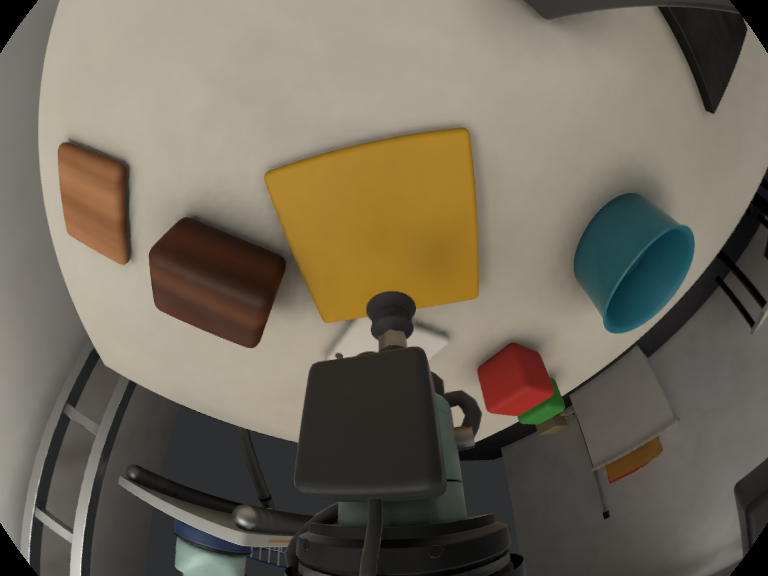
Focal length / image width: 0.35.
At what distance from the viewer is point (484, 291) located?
210mm

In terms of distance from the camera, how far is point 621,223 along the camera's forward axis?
13.7 centimetres

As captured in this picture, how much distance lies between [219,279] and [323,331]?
0.385ft

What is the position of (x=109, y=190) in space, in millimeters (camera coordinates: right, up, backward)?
(-203, 72, -117)

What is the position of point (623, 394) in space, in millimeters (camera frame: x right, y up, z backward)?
(2235, -994, -1689)

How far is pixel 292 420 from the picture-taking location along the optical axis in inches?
15.32

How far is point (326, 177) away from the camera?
13.9 cm

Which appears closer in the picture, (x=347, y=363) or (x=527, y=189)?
(x=347, y=363)

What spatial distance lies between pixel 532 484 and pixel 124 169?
4.328 m

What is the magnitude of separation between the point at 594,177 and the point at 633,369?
2805 millimetres

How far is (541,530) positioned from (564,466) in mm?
962

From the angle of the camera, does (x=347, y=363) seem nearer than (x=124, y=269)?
Yes

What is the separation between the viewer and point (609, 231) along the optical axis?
0.146m

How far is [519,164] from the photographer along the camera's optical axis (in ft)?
0.463

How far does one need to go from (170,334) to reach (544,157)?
0.391 m

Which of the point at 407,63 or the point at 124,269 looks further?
the point at 124,269

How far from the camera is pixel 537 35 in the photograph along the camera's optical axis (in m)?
0.086

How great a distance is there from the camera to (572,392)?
220.5 centimetres

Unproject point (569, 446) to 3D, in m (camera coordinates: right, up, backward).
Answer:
(2.359, -2.016, -2.464)

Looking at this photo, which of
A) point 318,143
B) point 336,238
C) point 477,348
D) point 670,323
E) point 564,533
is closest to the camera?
point 318,143

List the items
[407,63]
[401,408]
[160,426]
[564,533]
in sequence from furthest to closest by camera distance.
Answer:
[564,533] → [160,426] → [407,63] → [401,408]

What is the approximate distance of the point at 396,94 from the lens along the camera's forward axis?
0.117m

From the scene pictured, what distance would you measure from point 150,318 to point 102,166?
184 millimetres
